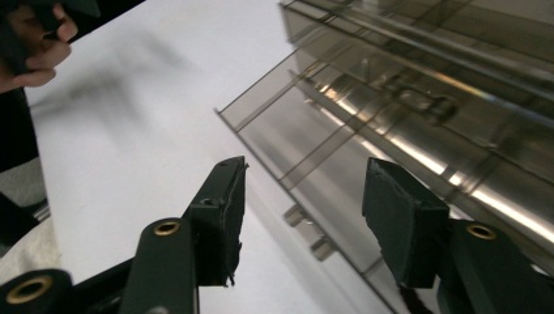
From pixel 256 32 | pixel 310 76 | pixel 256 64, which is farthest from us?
pixel 256 32

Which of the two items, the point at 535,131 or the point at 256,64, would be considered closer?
the point at 535,131

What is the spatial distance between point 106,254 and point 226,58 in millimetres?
249

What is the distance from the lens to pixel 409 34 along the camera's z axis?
0.136 m

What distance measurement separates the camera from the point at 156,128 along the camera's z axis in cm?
31.4

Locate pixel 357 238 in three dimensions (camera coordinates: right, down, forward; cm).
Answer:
(5.4, 5.4, 18.9)

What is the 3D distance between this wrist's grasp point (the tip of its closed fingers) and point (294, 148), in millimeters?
134

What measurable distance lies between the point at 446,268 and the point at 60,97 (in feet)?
1.676

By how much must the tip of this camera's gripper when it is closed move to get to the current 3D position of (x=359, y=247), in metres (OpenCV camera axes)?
(0.046, 0.053, 0.073)

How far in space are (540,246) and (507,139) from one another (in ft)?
0.279

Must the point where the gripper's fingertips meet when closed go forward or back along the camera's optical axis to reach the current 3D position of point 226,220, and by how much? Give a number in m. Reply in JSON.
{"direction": "back", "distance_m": 0.040}

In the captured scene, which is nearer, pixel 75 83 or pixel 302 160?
pixel 302 160

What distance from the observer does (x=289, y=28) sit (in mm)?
207

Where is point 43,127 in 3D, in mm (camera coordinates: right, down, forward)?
(-313, -40, 379)

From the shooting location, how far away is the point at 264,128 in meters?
0.269

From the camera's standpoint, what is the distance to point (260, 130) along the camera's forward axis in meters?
0.269

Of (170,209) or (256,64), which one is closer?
(170,209)

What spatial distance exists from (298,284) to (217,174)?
0.417ft

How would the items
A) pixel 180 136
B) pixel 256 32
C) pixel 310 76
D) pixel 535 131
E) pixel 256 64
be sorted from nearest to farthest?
1. pixel 535 131
2. pixel 310 76
3. pixel 180 136
4. pixel 256 64
5. pixel 256 32

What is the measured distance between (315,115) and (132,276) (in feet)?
0.736

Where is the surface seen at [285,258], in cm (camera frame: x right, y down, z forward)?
(0.6, 7.0, 19.6)

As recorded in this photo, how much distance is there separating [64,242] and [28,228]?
1.157 feet

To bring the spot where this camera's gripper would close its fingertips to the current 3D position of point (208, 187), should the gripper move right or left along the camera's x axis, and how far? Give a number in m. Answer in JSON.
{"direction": "left", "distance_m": 0.028}

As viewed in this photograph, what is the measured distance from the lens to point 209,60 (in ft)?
1.182

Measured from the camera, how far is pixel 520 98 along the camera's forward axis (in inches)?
4.15

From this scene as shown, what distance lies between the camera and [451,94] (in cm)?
12.7

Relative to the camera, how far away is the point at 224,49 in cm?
36.6
